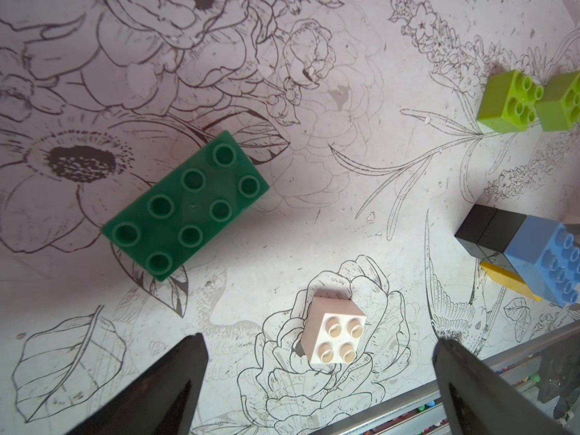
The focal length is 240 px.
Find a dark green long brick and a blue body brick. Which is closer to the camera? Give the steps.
Dark green long brick: pixel (162, 228), depth ≈ 10.2 cm
Blue body brick: pixel (542, 254), depth ≈ 15.4 cm
Depths: 10.2 < 15.4
Answer: dark green long brick
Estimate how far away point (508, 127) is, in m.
0.182
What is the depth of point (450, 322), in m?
0.222
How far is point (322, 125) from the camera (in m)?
0.141
